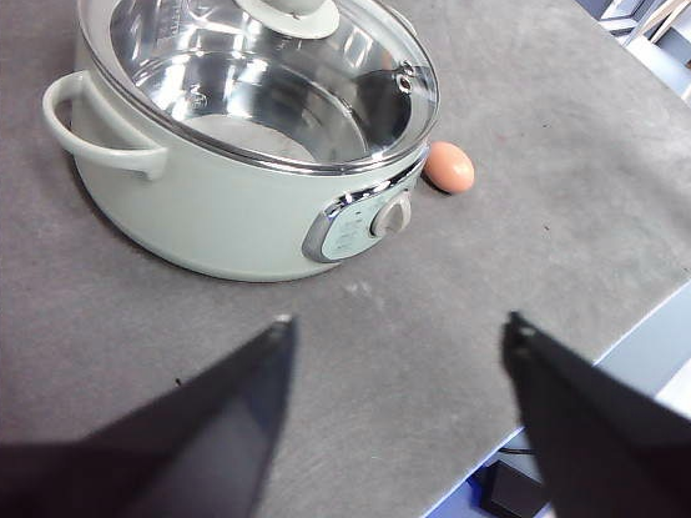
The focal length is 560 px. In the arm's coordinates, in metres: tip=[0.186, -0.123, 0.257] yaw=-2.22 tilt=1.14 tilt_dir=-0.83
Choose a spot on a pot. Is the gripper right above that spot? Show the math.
Pot: at (206, 200)
Going straight down, the gripper lands: below the picture
Offset right in the picture: about -0.064 m
Offset up in the picture: about 0.166 m
Picture right, in the arm's axes = (cos(yaw), sin(yaw)) = (cos(-2.22), sin(-2.22)) = (-0.605, -0.797)
Picture up, in the arm's axes = (-sin(yaw), cos(yaw)) = (0.797, -0.605)
Move = offset right * picture right + offset up * picture up = -0.064 * (-0.605, -0.797) + 0.166 * (0.797, -0.605) = (0.171, -0.049) m
Goal = tip + move = (0.186, -0.123) + (0.171, -0.049) = (0.357, -0.172) m
Length of the move = sqrt(0.171^2 + (-0.049)^2) = 0.178 m
Lined up (within 0.02 m)? 0.178 >= 0.02, so no
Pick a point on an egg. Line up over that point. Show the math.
Egg: at (450, 166)
Going straight down, the gripper lands: below the picture
Offset right in the picture: about 0.134 m
Offset up in the picture: about 0.339 m
Picture right, in the arm's axes = (cos(yaw), sin(yaw)) = (cos(-2.22), sin(-2.22)) = (-0.605, -0.797)
Picture up, in the arm's axes = (-sin(yaw), cos(yaw)) = (0.797, -0.605)
Move = offset right * picture right + offset up * picture up = 0.134 * (-0.605, -0.797) + 0.339 * (0.797, -0.605) = (0.189, -0.312) m
Goal = tip + move = (0.186, -0.123) + (0.189, -0.312) = (0.375, -0.435) m
Length of the move = sqrt(0.189^2 + (-0.312)^2) = 0.365 m
Already lined up (within 0.02 m)? 0.365 >= 0.02, so no
